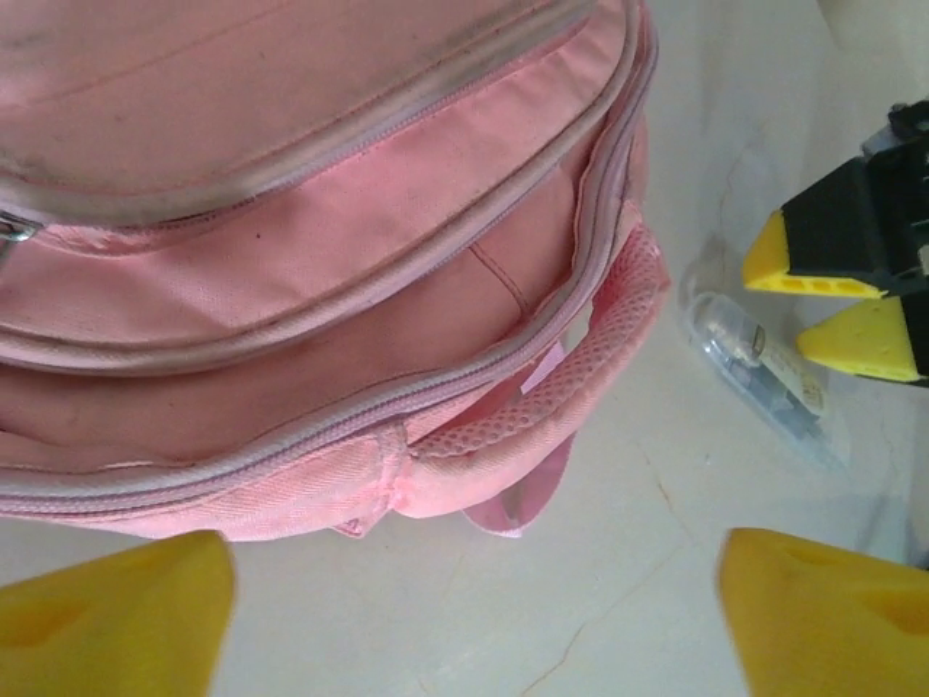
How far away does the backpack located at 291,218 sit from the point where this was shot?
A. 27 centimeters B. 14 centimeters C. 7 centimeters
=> B
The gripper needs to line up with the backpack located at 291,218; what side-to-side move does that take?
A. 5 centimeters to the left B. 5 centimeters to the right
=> A
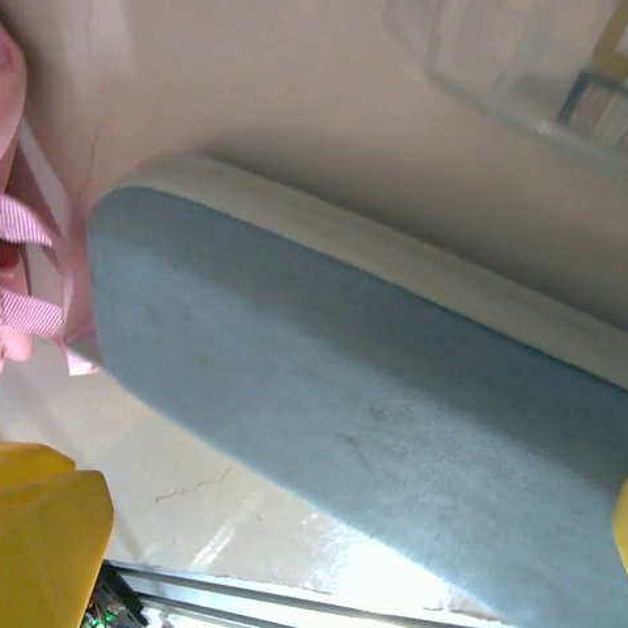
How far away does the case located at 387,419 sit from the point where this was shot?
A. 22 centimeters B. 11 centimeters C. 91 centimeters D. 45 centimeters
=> B
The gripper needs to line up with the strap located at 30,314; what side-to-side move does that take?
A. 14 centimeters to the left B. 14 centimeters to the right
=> A
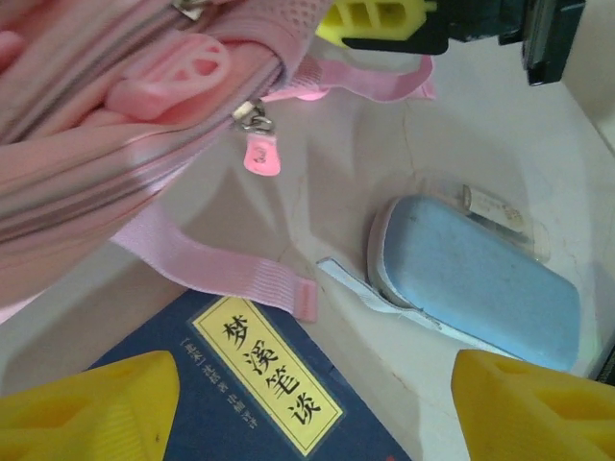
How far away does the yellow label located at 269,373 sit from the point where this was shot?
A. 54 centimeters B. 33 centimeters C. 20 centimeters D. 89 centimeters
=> C
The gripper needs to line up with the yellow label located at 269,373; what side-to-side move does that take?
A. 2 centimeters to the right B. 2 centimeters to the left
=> B
